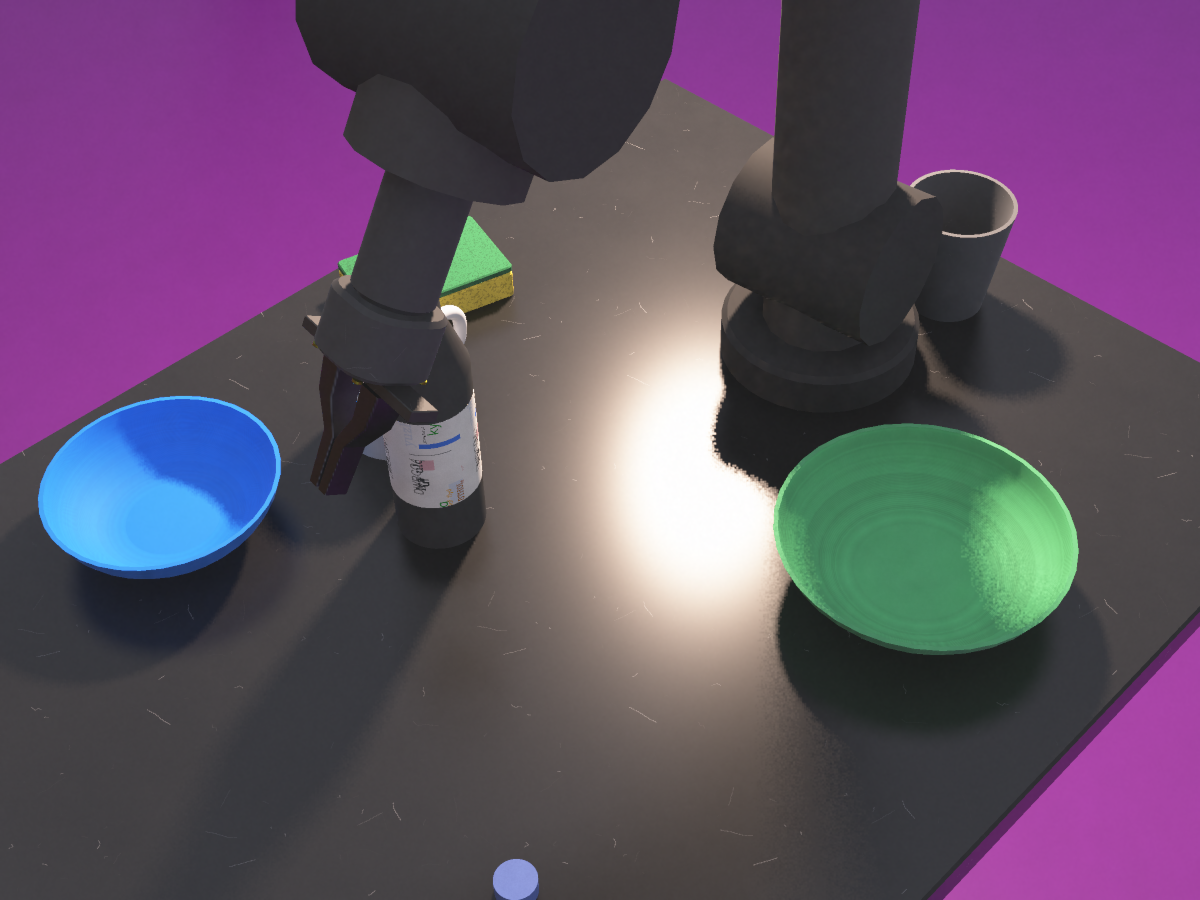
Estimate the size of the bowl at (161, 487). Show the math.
Physical span ≈ 15.5 cm
Opposite edges: (39, 512), (280, 464)
Apparent span = sqrt((280 - 39)^2 + (512 - 464)^2) = 246 px
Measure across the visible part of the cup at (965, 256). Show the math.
Physical span ≈ 10.9 cm
Opposite edges: (963, 170), (968, 317)
Apparent span = sqrt((968 - 963)^2 + (317 - 170)^2) = 147 px
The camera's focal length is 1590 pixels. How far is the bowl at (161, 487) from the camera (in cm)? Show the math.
Depth = focal length * physical span / apparent span = 1590 * 15.5 / 246 = 100.2 cm
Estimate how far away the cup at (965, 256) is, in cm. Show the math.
Depth = focal length * physical span / apparent span = 1590 * 10.9 / 147 = 117.9 cm
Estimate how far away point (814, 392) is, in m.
1.11
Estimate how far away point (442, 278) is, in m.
0.70
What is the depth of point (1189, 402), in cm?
113.3
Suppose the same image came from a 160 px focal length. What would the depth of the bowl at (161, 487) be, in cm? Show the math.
Depth = focal length * physical span / apparent span = 160 * 15.5 / 246 = 10.1 cm
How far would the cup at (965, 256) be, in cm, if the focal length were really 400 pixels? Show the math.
Depth = focal length * physical span / apparent span = 400 * 10.9 / 147 = 29.7 cm
